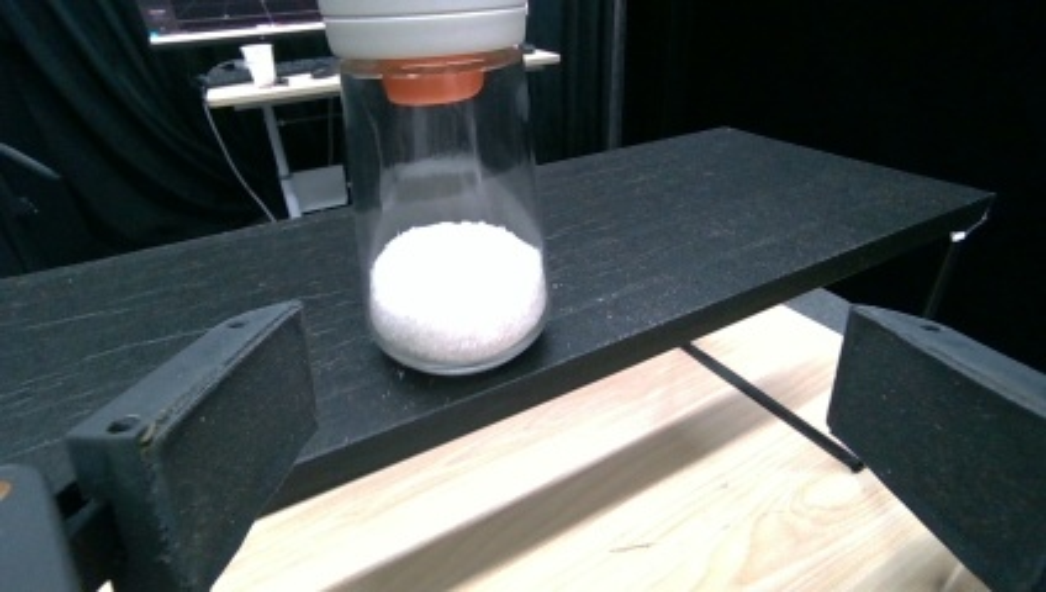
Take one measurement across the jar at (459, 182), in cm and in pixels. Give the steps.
Actual size ≈ 5.4 cm
Endpoints: (353, 191), (533, 177)
Size in pixels = √((533 − 353)² + (191 − 177)²) = 181 px
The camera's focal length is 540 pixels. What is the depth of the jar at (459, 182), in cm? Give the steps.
Depth = focal length × actual size ÷ size in pixels = 540 × 5.4 ÷ 181 = 16.1 cm
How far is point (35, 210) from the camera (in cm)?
125.3
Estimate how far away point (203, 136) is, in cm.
189.5
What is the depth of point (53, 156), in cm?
169.3
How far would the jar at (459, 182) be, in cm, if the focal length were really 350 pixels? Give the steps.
Depth = focal length × actual size ÷ size in pixels = 350 × 5.4 ÷ 181 = 10.4 cm
